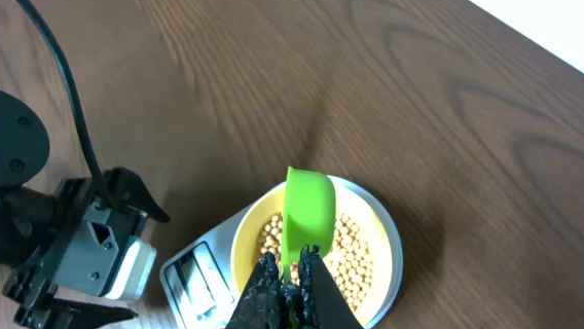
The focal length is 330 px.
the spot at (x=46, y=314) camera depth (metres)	0.238
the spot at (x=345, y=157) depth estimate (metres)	0.366
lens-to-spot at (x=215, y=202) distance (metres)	0.372
